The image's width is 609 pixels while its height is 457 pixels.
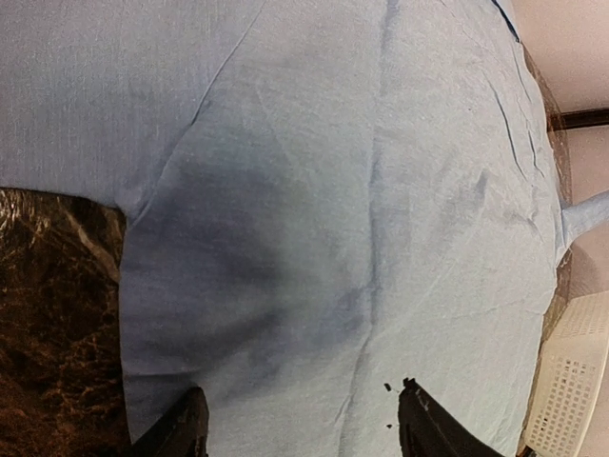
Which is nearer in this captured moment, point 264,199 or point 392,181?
point 264,199

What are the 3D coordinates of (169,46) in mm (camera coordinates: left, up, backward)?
(40, 58, -87)

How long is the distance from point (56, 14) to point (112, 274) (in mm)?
82

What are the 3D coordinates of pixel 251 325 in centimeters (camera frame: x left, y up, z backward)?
(1.5, -3.1, -10.4)

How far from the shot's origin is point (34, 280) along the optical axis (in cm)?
6.8

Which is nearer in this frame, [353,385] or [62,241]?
[62,241]

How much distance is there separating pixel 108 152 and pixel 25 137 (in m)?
0.026

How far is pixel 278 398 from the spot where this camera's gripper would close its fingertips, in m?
0.020

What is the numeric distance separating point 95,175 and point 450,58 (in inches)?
7.78

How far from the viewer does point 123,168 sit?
0.269ft

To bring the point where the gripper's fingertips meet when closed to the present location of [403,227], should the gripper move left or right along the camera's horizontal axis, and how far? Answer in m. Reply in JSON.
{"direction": "right", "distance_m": 0.047}

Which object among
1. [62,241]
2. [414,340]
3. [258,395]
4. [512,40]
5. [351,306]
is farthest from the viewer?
[512,40]

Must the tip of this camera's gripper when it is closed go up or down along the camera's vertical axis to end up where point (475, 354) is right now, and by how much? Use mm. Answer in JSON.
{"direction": "down", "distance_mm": 38}

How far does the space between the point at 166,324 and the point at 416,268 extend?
115mm

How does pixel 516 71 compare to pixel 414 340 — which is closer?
pixel 414 340

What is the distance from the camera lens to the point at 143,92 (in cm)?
8.4

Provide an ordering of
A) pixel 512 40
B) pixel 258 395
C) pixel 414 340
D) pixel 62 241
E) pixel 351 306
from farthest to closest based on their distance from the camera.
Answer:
pixel 512 40 > pixel 414 340 > pixel 351 306 > pixel 258 395 > pixel 62 241

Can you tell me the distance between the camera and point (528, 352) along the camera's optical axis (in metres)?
0.295

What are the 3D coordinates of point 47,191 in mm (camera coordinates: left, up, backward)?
(67, 10, -70)

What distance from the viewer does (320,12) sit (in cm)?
11.6

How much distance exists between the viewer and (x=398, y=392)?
0.149m

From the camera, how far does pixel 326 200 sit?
0.392 ft

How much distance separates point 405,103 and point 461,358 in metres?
0.166

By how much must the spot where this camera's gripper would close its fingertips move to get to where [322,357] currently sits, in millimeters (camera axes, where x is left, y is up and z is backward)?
(-7, 5, -27)

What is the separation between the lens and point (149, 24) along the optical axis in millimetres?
82

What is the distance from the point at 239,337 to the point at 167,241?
3.9cm

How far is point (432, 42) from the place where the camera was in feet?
0.515
